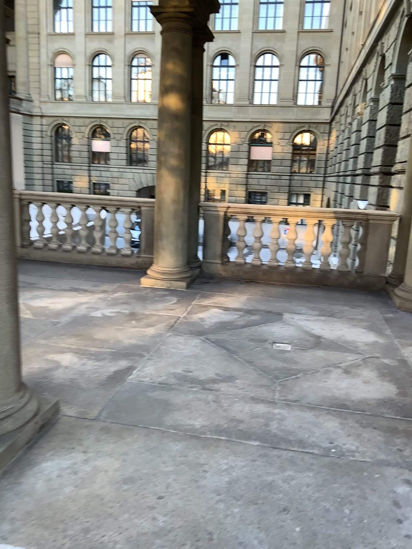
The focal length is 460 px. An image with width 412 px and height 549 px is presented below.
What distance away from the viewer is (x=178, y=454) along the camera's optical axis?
89.2 inches

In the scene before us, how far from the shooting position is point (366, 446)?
7.87 feet

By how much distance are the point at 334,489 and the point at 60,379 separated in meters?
1.83

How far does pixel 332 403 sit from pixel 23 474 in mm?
1795

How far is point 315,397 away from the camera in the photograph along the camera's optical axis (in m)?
2.92

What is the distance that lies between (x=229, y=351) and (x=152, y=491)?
1.71 metres

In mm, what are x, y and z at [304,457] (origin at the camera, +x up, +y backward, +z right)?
(-943, -2279, 498)

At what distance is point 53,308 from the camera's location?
4.45m

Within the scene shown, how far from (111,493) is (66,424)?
629 mm

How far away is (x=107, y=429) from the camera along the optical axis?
2459mm

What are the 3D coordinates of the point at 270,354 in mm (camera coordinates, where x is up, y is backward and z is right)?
(-678, -3613, 517)

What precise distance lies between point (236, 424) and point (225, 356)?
39.3 inches

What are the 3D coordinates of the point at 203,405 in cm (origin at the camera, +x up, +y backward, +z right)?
(-83, -276, -1)

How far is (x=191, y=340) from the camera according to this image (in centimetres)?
382

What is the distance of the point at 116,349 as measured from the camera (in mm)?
3559

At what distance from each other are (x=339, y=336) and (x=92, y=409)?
2333mm

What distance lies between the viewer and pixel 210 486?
2.04 metres

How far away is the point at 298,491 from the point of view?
2027 millimetres
